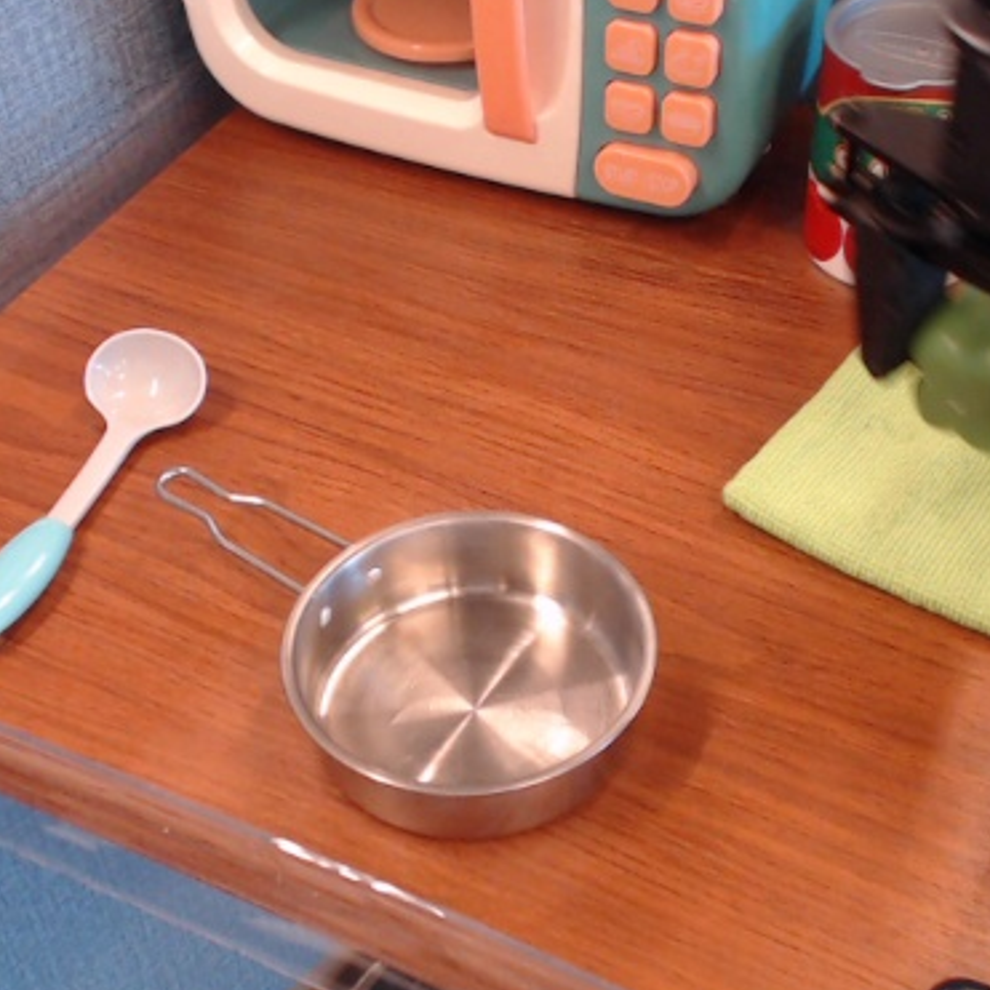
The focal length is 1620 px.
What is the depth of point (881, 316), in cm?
42.2
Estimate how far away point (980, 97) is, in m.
0.362
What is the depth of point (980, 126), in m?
0.366
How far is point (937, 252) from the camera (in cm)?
40.7
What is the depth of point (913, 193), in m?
0.407
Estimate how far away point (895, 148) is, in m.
0.395
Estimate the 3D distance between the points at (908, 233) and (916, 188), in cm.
1.1
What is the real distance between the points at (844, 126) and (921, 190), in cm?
2.6
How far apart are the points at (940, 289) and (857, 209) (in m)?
0.043
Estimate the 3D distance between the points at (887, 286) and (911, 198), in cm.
2.3
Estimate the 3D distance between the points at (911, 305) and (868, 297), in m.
0.015
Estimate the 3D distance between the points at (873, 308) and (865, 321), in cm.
0.6
